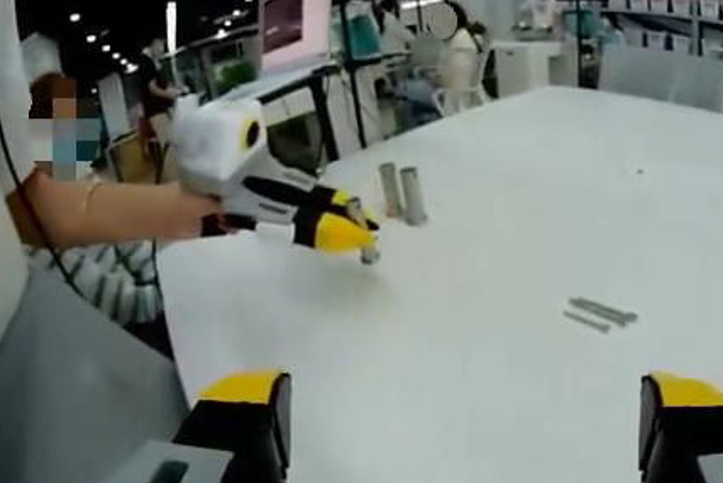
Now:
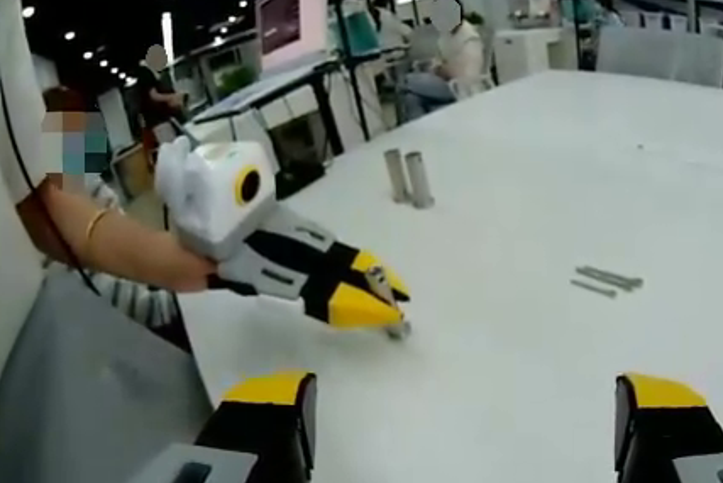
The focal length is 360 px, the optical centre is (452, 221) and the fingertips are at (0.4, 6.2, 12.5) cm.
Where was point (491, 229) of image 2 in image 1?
[485, 251]
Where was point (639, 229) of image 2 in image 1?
[635, 259]
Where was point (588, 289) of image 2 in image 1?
[581, 322]
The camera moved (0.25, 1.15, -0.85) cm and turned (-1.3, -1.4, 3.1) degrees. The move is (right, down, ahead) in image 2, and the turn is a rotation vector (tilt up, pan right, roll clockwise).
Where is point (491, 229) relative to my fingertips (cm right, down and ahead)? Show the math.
Match in image 1: (485, 251)
Lens distortion: small
Corrected for the turn = (485, 251) rotated by (1.3, 1.4, -3.1) degrees = (495, 241)
Parallax in y = 241 − 229 = 12 px
Pixels from centre = 241 − 221 = 20 px
Depth = (focal length × move down − pixels from centre × move ahead) / parallax = (360 × 1.15 − 20 × (-0.85)) / 12 = (414 − (-17)) / 12 = 431 / 12 = 35.9 cm
Right of the camera = (x − centre x) × depth / focal length = (491 − 452) × 35.9 / 360 = 3.9 cm
Down from the camera = (y − centre y) × depth / focal length = (229 − 221) × 35.9 / 360 = 0.8 cm
Offset = (right, down, depth) − fingertips = (3.9, 0.8, 35.9) − (0.4, 6.2, 12.5) = (3.5, -5.4, 23.4) cm
Between the fingers? no
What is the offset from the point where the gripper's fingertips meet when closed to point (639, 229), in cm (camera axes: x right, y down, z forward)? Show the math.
Match in image 1: (635, 259)
Lens distortion: too large to triangulate
Depth by eye ≈ 31.6 cm
Right of the camera ≈ 18.0 cm
Down from the camera ≈ 0.8 cm
Offset = (right, down, depth) − fingertips = (18.0, 0.8, 31.6) − (0.4, 6.2, 12.5) = (17.6, -5.4, 19.1) cm
Between the fingers? no
